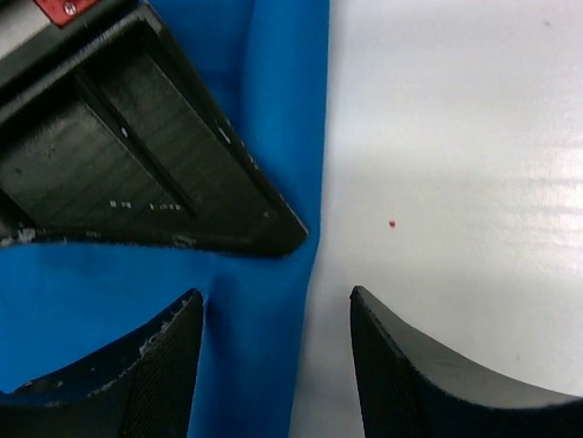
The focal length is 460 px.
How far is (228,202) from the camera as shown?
133 millimetres

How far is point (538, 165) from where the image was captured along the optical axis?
0.133 meters

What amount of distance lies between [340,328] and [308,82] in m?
0.084

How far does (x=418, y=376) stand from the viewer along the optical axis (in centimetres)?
8.2

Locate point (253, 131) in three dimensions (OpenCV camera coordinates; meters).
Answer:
(-0.013, -0.029, 0.155)

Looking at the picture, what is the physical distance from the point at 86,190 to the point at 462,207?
107 mm

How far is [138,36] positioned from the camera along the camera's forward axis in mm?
114

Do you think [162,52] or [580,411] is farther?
[162,52]

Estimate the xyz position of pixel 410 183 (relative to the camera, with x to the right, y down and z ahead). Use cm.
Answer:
(3.8, -1.1, 15.0)

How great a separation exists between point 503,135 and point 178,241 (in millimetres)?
99

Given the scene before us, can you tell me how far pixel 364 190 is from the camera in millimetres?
157

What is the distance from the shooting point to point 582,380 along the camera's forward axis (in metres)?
0.121

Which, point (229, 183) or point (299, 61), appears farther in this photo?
point (299, 61)

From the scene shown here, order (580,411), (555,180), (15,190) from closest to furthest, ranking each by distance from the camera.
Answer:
1. (580,411)
2. (15,190)
3. (555,180)

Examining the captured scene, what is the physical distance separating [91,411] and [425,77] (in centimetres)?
13.5

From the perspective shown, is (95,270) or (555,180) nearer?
(555,180)

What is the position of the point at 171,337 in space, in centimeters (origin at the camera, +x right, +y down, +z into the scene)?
(-2.8, 2.8, 10.7)

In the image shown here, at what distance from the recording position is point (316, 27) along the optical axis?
16.0 centimetres

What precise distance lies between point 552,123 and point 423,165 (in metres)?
0.037

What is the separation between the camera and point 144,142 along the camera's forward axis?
12.1cm

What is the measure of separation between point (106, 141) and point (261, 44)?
6.9cm

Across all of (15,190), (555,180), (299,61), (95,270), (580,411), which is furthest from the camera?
(95,270)

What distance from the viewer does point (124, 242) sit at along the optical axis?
0.122m
